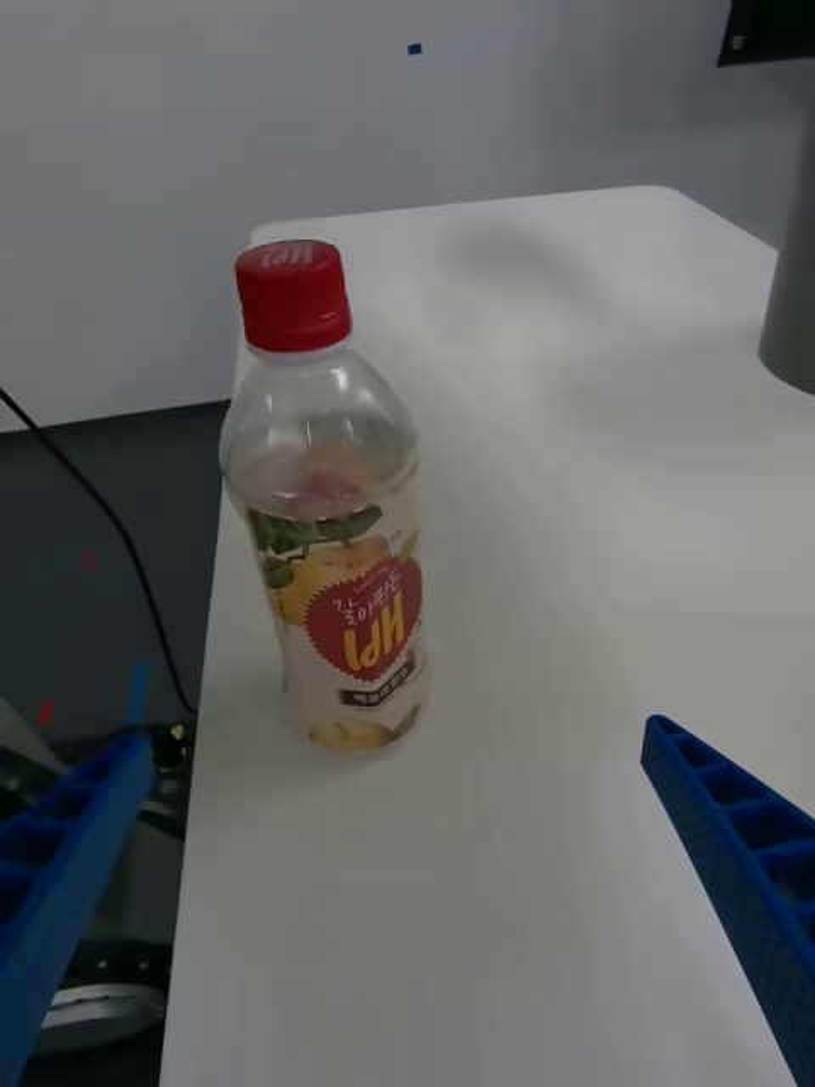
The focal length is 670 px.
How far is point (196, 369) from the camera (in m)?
1.961
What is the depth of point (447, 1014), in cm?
22.3
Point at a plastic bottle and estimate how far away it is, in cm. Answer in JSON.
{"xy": [331, 546], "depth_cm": 21.5}
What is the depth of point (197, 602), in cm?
144.6
